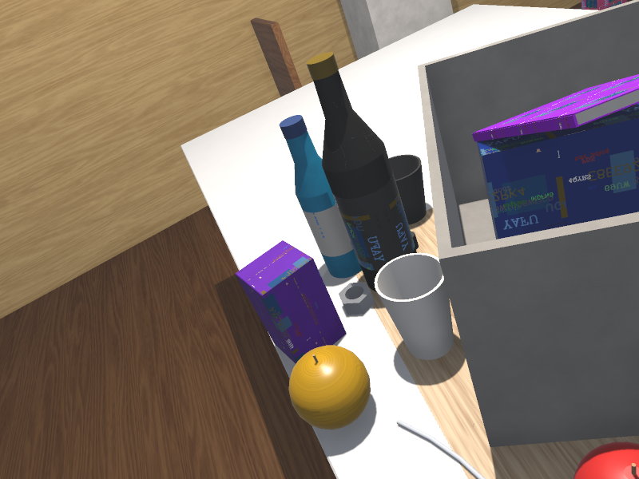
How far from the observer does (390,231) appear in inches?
23.74

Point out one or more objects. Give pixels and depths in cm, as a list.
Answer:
- nut [354, 294]: 66.5 cm
- book [568, 111]: 39.9 cm
- cup [420, 313]: 49.7 cm
- bottle [319, 201]: 64.2 cm

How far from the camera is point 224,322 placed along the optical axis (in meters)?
2.019

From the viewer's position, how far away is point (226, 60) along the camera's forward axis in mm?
2704

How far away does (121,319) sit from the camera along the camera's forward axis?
2294 millimetres

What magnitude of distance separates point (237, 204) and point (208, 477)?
2.909 ft

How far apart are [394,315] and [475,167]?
0.305 metres

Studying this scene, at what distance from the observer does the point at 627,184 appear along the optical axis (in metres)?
0.506

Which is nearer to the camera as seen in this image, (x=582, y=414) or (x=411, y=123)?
(x=582, y=414)

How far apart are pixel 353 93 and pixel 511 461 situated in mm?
1059

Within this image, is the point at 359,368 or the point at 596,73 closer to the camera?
the point at 359,368

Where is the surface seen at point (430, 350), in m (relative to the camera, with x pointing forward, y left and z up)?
(0.536, -0.118, -0.117)

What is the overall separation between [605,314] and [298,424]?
1.285m

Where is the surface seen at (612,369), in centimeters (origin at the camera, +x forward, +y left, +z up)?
(37.3, -21.6, -9.6)

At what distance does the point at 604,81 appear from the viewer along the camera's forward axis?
626 mm

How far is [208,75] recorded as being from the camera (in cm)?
269.3

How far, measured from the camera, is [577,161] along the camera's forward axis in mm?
505

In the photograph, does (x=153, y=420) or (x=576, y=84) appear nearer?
(x=576, y=84)
